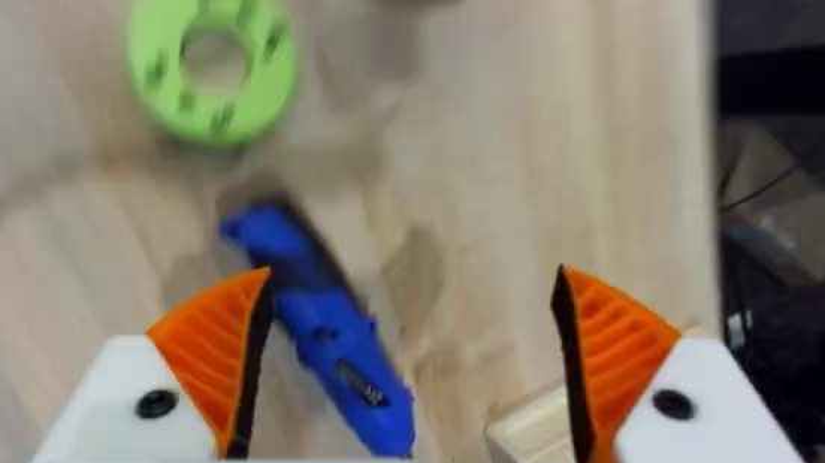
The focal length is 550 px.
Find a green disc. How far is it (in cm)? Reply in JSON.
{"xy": [212, 118], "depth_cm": 30.2}
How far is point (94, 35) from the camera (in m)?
0.288
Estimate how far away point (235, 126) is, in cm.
30.7
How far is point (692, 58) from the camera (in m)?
0.444
